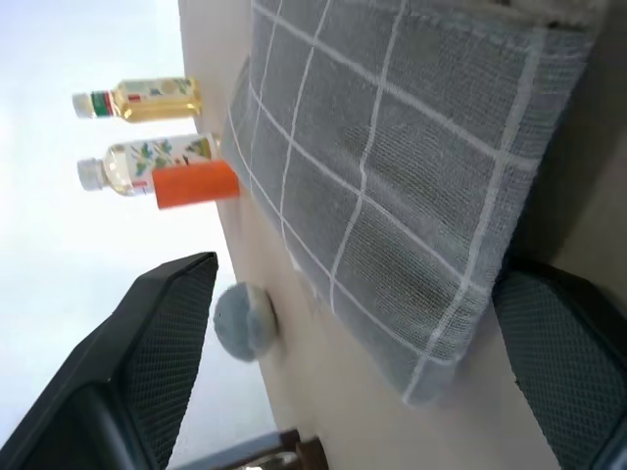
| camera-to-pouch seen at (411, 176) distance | 9.3 centimeters. |
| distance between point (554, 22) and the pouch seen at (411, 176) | 4.1 centimeters. |
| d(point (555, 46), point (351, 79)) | 5.5 centimeters. |
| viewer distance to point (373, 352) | 13.1 centimeters. |
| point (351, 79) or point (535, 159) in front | Point (535, 159). |
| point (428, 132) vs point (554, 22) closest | Point (554, 22). |
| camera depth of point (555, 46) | 6.0 centimeters. |
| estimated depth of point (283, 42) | 13.9 centimeters. |
